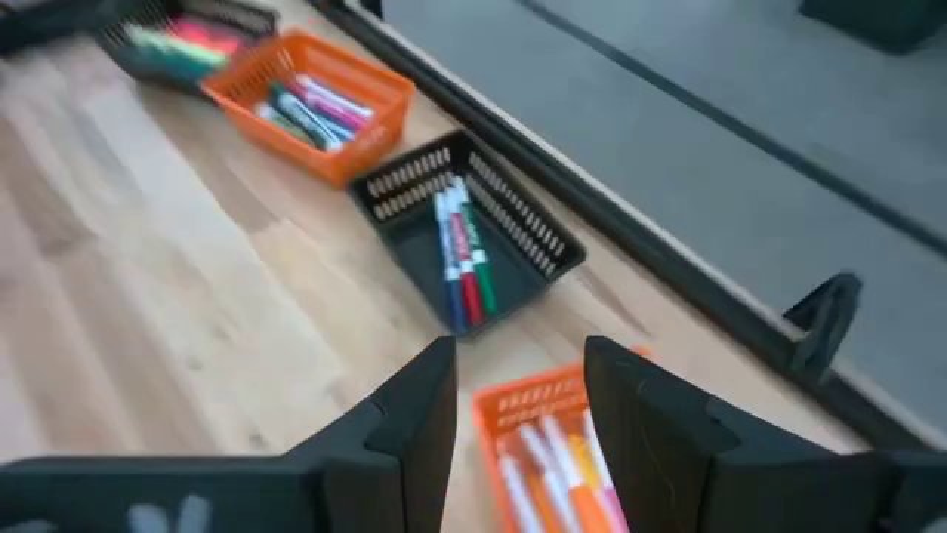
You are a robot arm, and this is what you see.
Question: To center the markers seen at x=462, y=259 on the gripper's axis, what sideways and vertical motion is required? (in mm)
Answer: left by 21 and down by 70

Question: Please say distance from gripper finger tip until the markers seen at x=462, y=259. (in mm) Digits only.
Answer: 268

